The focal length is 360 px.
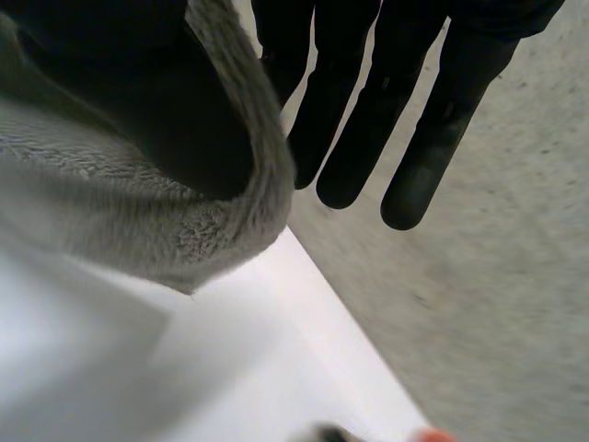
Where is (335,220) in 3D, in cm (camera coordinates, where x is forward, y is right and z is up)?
(61.2, 7.4, -0.4)

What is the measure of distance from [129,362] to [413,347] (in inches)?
17.91

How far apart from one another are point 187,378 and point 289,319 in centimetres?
18.5

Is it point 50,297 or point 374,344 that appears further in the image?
point 374,344

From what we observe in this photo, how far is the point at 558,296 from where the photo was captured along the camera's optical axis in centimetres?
49.0

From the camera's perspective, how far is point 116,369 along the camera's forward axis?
243mm

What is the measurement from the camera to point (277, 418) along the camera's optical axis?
32.7 cm

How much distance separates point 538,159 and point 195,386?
508 mm

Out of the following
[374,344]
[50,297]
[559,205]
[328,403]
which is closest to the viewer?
[50,297]

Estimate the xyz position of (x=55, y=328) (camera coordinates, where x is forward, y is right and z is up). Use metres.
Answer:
(0.230, -0.151, -0.071)

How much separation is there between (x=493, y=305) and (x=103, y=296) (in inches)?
19.95

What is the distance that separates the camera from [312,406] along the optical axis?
1.229ft

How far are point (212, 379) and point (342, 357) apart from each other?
243 millimetres

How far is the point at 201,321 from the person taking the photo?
13.02 inches

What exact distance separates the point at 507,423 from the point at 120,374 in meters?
0.550

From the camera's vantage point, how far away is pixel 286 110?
0.634 meters

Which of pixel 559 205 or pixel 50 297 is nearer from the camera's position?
pixel 50 297

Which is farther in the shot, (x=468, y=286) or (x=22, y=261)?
(x=468, y=286)

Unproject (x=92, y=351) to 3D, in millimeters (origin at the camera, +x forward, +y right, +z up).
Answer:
(239, -132, -88)

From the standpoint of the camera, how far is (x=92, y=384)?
22.6 centimetres

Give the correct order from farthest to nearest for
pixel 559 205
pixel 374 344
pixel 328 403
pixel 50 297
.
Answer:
pixel 374 344, pixel 559 205, pixel 328 403, pixel 50 297

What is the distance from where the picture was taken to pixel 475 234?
527 mm

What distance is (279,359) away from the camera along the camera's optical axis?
382mm
